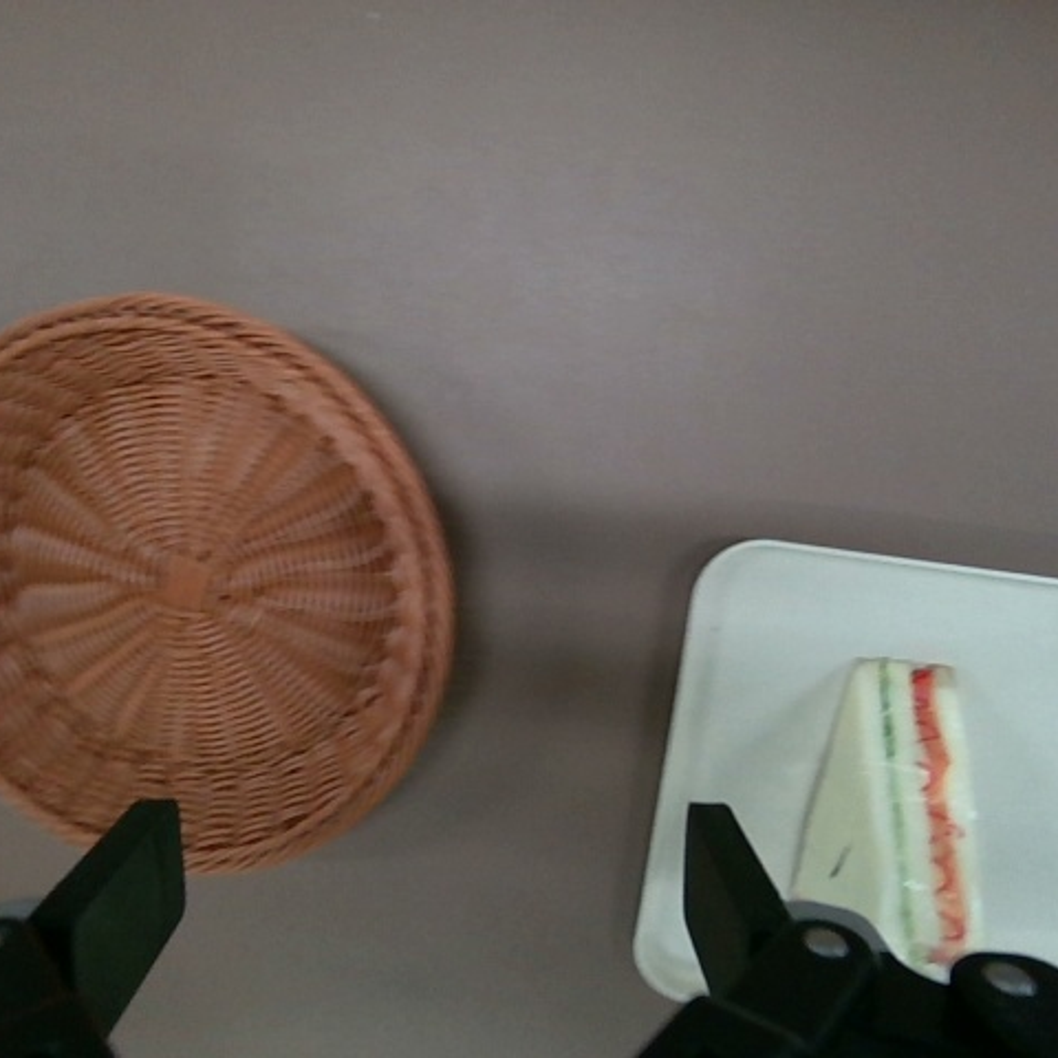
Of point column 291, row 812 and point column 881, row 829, point column 881, row 829 is higher.
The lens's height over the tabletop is 442 mm.
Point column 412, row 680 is 54 mm above the tabletop.
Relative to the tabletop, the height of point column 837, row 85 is 0 mm.
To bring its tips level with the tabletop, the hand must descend 292 mm.
